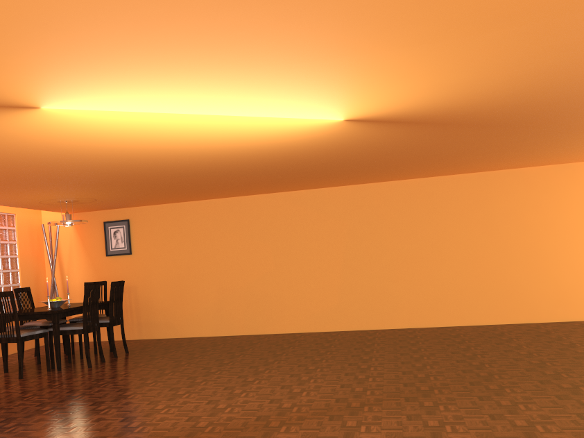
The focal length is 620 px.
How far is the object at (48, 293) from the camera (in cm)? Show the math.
Edges: (47, 277), (48, 309)
Real size: about 31.8 cm
Size in pixels = sqrt((48 - 47)^2 + (309 - 277)^2) = 32 px
Distance = focal length * real size / size in pixels = 620 * 31.8 / 32 = 616.1 cm
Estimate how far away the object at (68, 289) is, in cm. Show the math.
Edges: (66, 276), (69, 306)
Real size: about 33.5 cm
Size in pixels = sqrt((69 - 66)^2 + (306 - 276)^2) = 30 px
Distance = focal length * real size / size in pixels = 620 * 33.5 / 30 = 692.3 cm
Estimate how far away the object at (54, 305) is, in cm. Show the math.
Edges: (35, 307), (70, 305)
Real size: about 36.1 cm
Size in pixels = sqrt((70 - 35)^2 + (307 - 305)^2) = 35 px
Distance = focal length * real size / size in pixels = 620 * 36.1 / 35 = 639.5 cm
